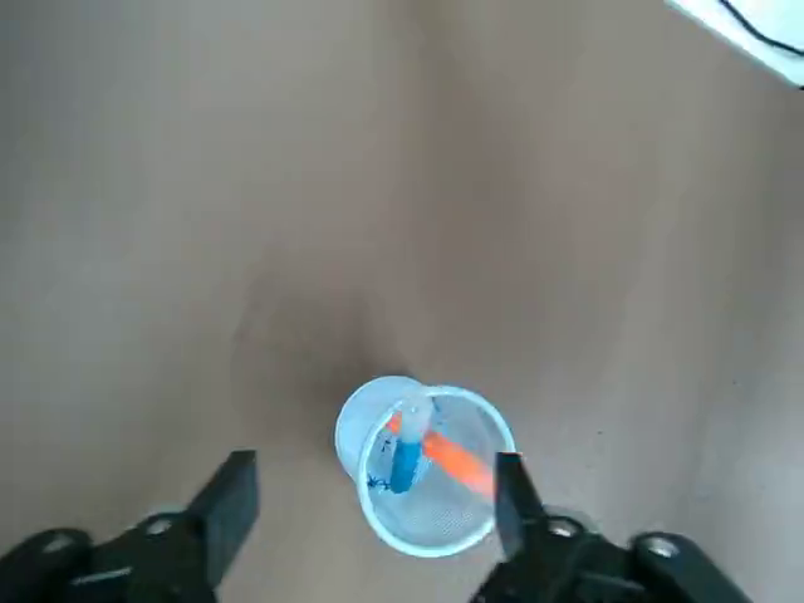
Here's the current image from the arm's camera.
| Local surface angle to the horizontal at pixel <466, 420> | 63° |
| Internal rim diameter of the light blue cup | 8.3 cm |
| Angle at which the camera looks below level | 73° |
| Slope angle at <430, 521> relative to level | 76° |
